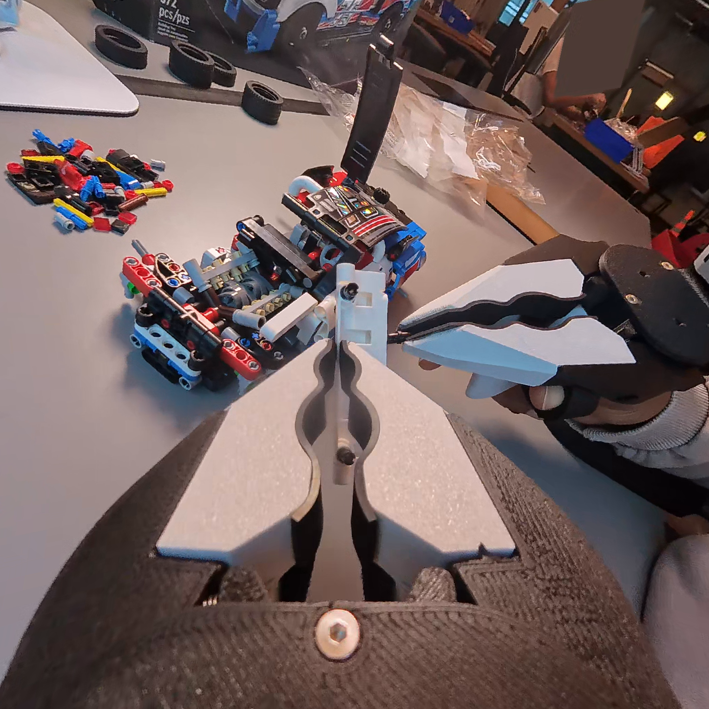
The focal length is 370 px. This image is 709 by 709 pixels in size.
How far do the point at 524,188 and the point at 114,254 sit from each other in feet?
1.846

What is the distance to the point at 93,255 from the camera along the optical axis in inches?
8.25

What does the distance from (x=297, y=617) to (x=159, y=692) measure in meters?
0.018

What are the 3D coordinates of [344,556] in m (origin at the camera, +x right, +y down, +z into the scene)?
(-0.005, 0.097, 0.170)

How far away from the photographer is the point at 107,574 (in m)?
0.057

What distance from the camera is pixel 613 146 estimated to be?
233.5cm

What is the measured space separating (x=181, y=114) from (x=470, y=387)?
36.1 cm

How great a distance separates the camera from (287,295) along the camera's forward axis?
21.2 cm

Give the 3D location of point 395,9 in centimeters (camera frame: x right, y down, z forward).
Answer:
(5.6, -49.0, 57.7)

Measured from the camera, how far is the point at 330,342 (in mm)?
128

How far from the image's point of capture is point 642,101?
427.6cm

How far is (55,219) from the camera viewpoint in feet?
0.692

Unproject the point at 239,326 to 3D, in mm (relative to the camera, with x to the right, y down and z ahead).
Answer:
(-61, -13, 195)

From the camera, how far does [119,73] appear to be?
1.149ft

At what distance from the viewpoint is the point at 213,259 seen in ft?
0.768

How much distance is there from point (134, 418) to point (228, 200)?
20.8 cm
